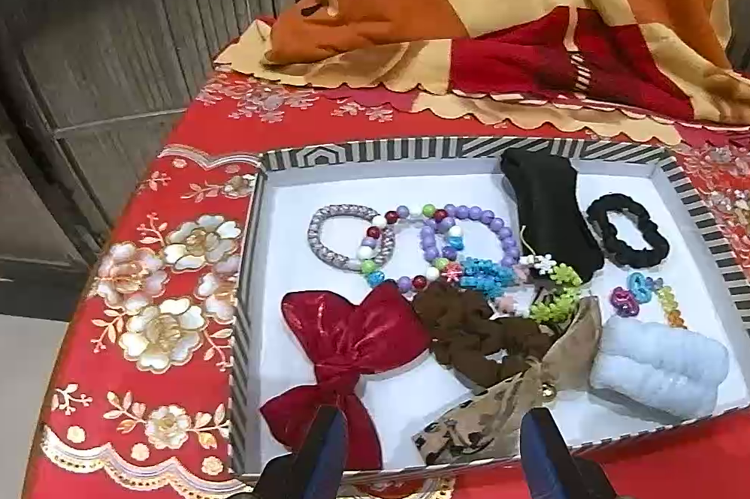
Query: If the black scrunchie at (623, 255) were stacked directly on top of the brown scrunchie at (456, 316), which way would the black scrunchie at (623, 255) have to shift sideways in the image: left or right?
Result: left
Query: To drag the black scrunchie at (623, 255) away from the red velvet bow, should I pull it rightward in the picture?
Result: yes
